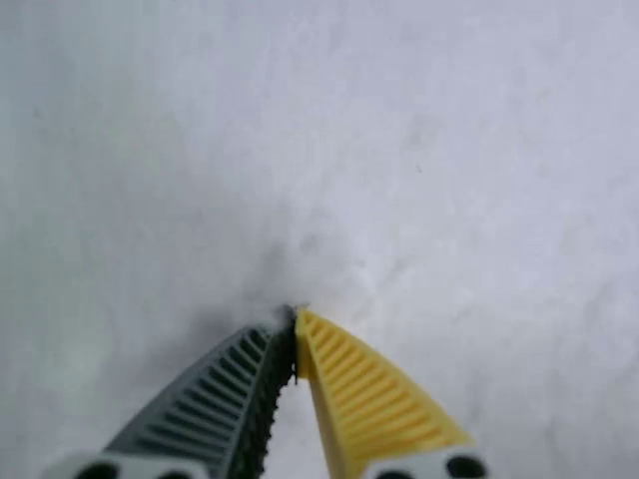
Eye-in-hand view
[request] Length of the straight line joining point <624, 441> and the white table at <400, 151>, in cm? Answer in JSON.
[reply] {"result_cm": 11}
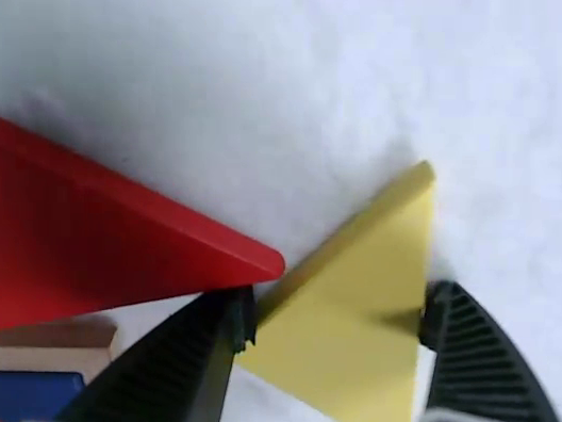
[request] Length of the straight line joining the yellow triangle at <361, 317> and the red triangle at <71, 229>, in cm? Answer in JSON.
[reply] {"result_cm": 7}
